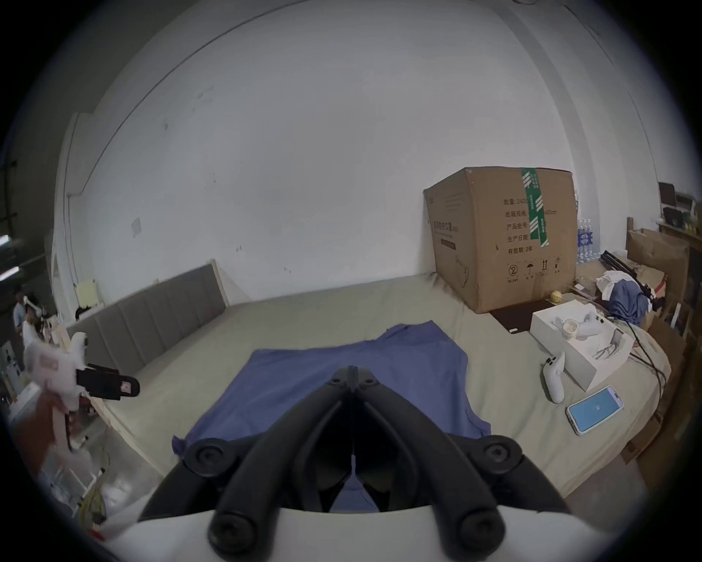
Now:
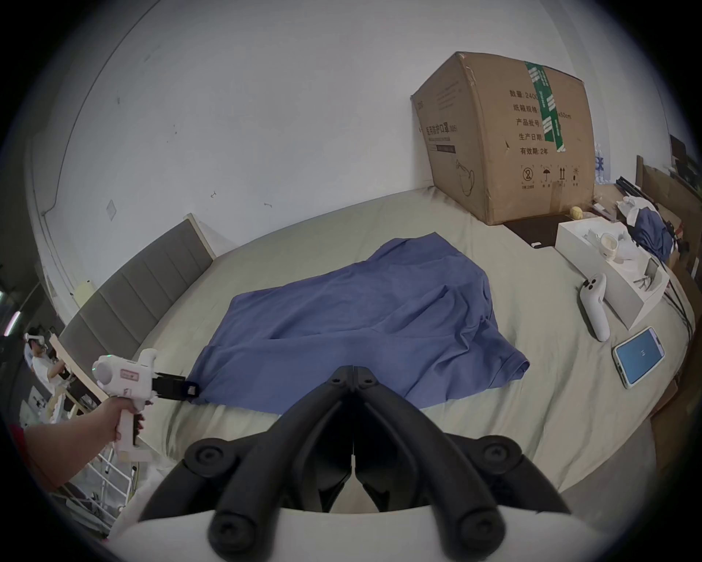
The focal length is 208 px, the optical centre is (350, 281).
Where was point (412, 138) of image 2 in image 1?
[421, 228]
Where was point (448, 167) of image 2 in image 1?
[448, 259]
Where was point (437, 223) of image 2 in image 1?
[434, 311]
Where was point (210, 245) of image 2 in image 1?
[226, 293]
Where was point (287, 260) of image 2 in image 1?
[303, 326]
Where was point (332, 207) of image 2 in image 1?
[344, 282]
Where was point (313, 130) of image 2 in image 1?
[338, 211]
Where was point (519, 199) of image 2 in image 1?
[504, 291]
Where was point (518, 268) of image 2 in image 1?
[494, 351]
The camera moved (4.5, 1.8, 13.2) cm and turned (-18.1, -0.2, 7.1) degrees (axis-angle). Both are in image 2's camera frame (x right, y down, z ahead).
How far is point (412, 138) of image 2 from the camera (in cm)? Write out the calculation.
In image 1: (421, 228)
Lens distortion: too large to triangulate
Estimated depth ≈ 87.1 cm
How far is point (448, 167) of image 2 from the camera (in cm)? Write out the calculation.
In image 1: (448, 259)
Lens distortion: too large to triangulate
Estimated depth ≈ 69.5 cm
